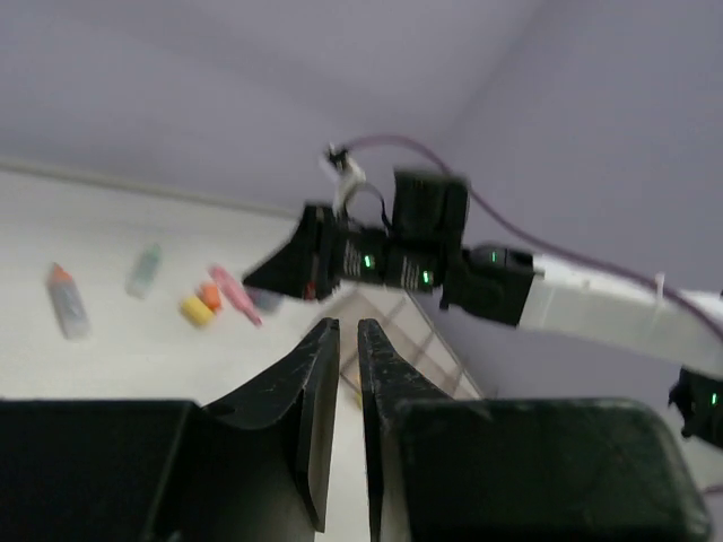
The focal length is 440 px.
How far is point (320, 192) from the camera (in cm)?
96.9
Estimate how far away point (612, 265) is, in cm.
76.9
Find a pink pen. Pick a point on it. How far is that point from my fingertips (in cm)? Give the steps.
Where the fingertips would meet: at (347, 325), depth: about 14.9 cm
Pink pen: at (237, 296), depth: about 64.6 cm
Ahead = object depth - fingertip depth = 64.6 - 14.9 = 49.7 cm
Right of the fingertips: about -18.0 cm
Down from the fingertips: about 1.1 cm
Straight-line distance = sqrt(ahead^2 + right^2 + down^2) = sqrt(49.7^2 + (-18.0)^2 + 1.1^2) = 52.9 cm
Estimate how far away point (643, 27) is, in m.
0.747
